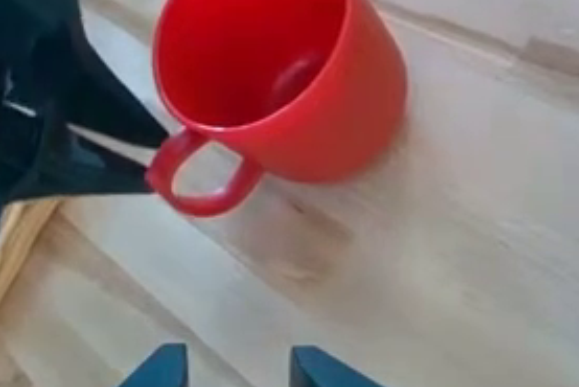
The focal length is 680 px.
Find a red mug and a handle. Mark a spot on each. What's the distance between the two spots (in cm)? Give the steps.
Red mug: at (281, 72), depth ≈ 33.2 cm
Handle: at (205, 206), depth ≈ 33.1 cm
Offset in the image plane ≈ 7.5 cm
Depth offset = 33.2 - 33.1 = 0.1 cm
Straight-line distance = √(offset in the image plane² + depth offset²) = √(7.5² + 0.1²) = 7.5 cm
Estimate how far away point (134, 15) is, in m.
0.419
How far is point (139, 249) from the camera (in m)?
0.382
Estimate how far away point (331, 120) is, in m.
0.264
